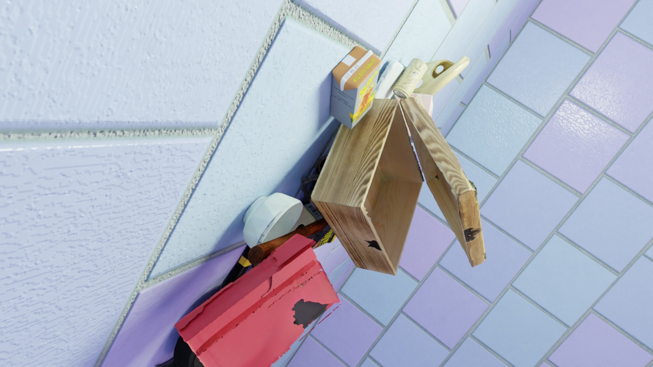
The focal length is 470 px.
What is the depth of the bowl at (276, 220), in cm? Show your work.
Edge pixels: (243, 229), (303, 205)
True size ≈ 10.8 cm
Size in pixels = sqrt((303 - 243)^2 + (229 - 205)^2) = 65 px
Depth = focal length * true size / size in pixels = 470 * 10.8 / 65 = 78.1 cm
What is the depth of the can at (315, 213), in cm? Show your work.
Edge pixels: (303, 203), (333, 241)
True size ≈ 10.9 cm
Size in pixels = sqrt((333 - 303)^2 + (241 - 203)^2) = 48 px
Depth = focal length * true size / size in pixels = 470 * 10.9 / 48 = 106.7 cm
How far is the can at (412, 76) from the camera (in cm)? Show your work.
Edge pixels: (421, 60), (397, 98)
True size ≈ 9.3 cm
Size in pixels = sqrt((421 - 397)^2 + (98 - 60)^2) = 45 px
Depth = focal length * true size / size in pixels = 470 * 9.3 / 45 = 97.1 cm
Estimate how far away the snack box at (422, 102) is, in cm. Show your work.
Edge pixels: (432, 95), (409, 137)
True size ≈ 10.6 cm
Size in pixels = sqrt((432 - 409)^2 + (137 - 95)^2) = 48 px
Depth = focal length * true size / size in pixels = 470 * 10.6 / 48 = 103.8 cm
